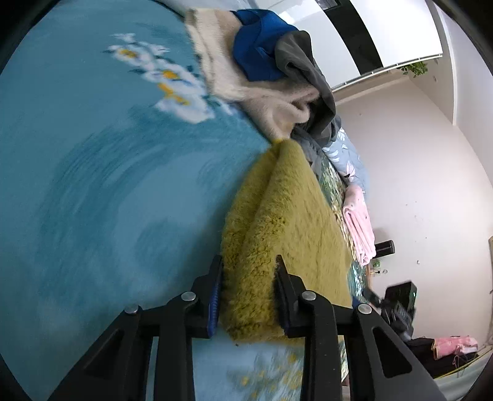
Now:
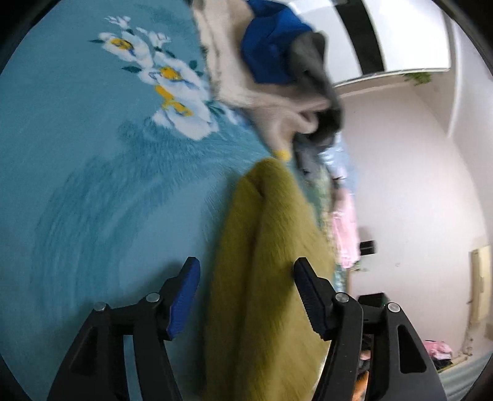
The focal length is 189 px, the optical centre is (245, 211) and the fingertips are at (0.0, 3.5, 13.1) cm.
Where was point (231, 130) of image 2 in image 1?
[227, 119]
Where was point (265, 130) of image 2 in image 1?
[260, 120]
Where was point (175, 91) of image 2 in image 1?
[174, 87]
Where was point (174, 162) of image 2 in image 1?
[174, 137]
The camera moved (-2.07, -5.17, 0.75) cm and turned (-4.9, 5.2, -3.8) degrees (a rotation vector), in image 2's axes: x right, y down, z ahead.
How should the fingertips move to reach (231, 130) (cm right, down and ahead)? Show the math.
In image 1: (227, 119)
Lens distortion: too large to triangulate
Estimated depth ≈ 23.2 cm
Right of the camera ≈ -1.9 cm
Down from the camera ≈ -10.7 cm
Offset = (right, down, depth) − fingertips = (-1.9, -10.7, 23.2) − (0.0, 3.5, 13.1) = (-1.9, -14.2, 10.1) cm
Between the fingers? no
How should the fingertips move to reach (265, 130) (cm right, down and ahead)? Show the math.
In image 1: (260, 120)
Lens distortion: too large to triangulate
Estimated depth ≈ 29.2 cm
Right of the camera ≈ 3.3 cm
Down from the camera ≈ -13.3 cm
Offset = (right, down, depth) − fingertips = (3.3, -13.3, 29.2) − (0.0, 3.5, 13.1) = (3.3, -16.8, 16.1) cm
Between the fingers? no
